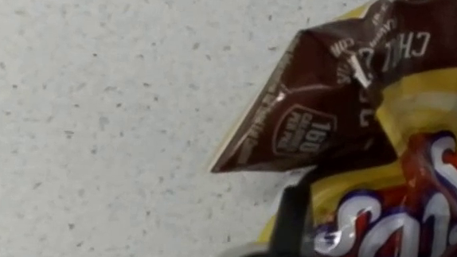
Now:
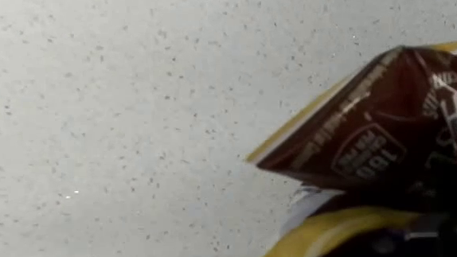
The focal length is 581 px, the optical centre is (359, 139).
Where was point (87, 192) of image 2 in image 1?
out of view
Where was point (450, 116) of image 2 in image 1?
moved
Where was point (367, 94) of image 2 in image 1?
moved
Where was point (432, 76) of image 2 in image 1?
moved
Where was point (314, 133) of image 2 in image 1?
moved
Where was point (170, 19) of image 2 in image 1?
out of view
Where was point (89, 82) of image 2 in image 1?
out of view
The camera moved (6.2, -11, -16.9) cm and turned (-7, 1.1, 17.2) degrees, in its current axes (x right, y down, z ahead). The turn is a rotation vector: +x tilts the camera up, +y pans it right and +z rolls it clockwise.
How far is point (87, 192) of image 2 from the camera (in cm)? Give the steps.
Same point in image 1: out of view, so can't triangulate
Estimated depth ≈ 38.8 cm
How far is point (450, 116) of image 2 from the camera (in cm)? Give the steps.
Same point in image 1: it moved, so can't triangulate
Estimated depth ≈ 15.5 cm
